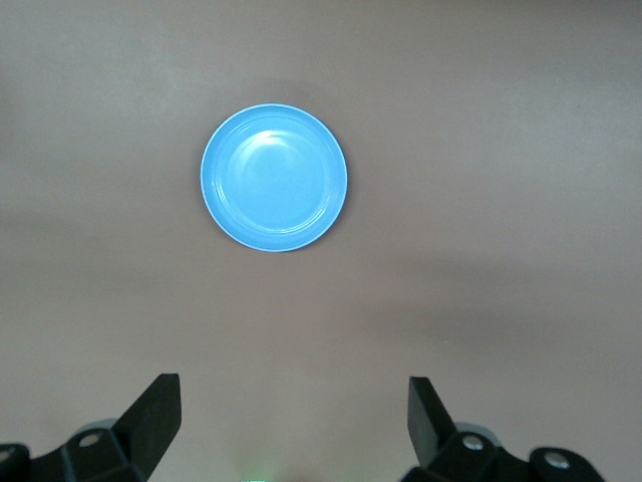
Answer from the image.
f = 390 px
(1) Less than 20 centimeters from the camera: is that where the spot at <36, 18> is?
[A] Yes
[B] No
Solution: B
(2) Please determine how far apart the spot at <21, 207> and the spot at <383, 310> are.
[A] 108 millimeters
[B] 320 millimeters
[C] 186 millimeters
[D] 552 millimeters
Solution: D
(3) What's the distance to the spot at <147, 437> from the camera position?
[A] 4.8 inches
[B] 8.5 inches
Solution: A
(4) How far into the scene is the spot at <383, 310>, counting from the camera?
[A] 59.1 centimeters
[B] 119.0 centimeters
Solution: A
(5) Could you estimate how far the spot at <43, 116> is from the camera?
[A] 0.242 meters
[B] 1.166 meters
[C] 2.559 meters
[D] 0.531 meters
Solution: D
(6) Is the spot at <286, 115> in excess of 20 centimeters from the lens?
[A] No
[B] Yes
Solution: B
